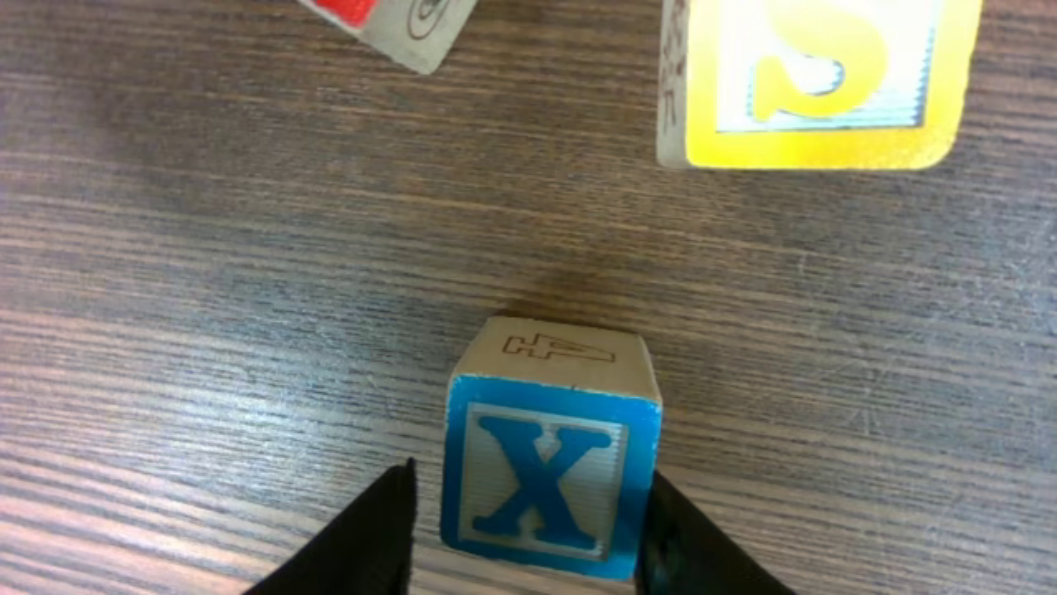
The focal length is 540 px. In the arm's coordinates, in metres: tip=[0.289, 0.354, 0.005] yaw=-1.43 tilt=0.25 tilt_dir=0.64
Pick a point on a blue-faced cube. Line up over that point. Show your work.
Blue-faced cube: pixel (552, 437)
Where the gripper would land: (522, 493)
Gap right in the image ≈ 0.006 m
Gap up in the image ≈ 0.017 m
Image right, in the arm's axes = (cos(yaw), sin(yaw)) = (cos(-1.43), sin(-1.43)) = (0.140, -0.990)
Image up, in the arm's axes = (-sin(yaw), cos(yaw)) = (0.990, 0.140)
Move = gap right × image right + gap up × image up = 0.006 × (0.140, -0.990) + 0.017 × (0.990, 0.140) = (0.018, -0.004) m
Target = tip + move = (0.289, 0.354) + (0.018, -0.004) = (0.307, 0.350) m
Distance to move = √(0.018² + (-0.004)²) = 0.018 m
Lined up before the move (within 0.02 m)? 0.018 < 0.02, so yes
